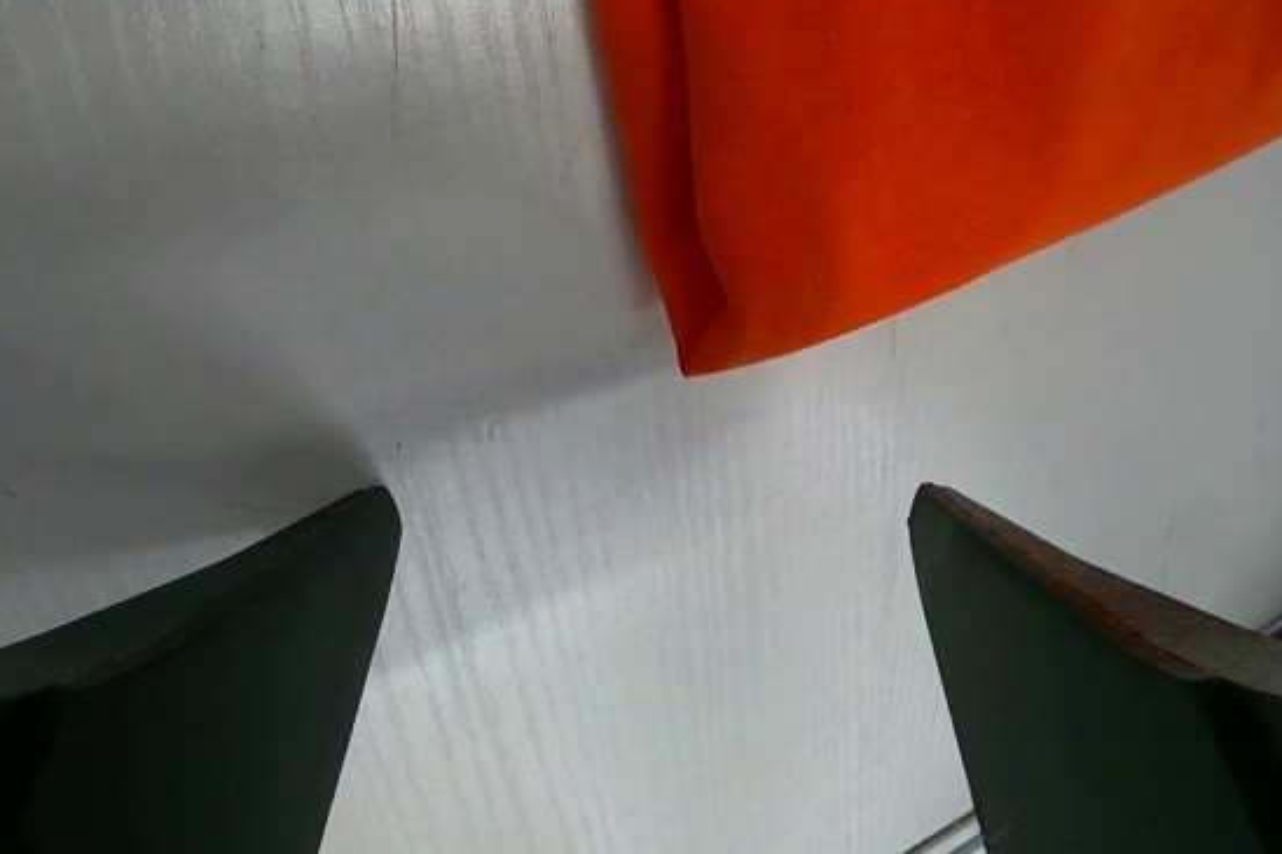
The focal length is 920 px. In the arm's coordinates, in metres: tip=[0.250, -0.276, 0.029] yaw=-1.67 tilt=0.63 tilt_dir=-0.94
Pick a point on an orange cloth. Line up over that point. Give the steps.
Orange cloth: at (911, 52)
Going straight down, the gripper lands at: (568, 456)
Error right in the picture: about 0.052 m
Error up in the picture: about 0.067 m
Picture right, in the arm's axes = (cos(yaw), sin(yaw)) = (cos(-1.67), sin(-1.67)) = (-0.099, -0.995)
Picture up, in the arm's axes = (-sin(yaw), cos(yaw)) = (0.995, -0.099)
Move = error right * picture right + error up * picture up = 0.052 * (-0.099, -0.995) + 0.067 * (0.995, -0.099) = (0.062, -0.058) m
New position = tip + move = (0.250, -0.276) + (0.062, -0.058) = (0.312, -0.334) m
Distance to move = sqrt(0.062^2 + (-0.058)^2) = 0.085 m
Lined up to begin with (within 0.02 m)? 0.085 >= 0.02, so no
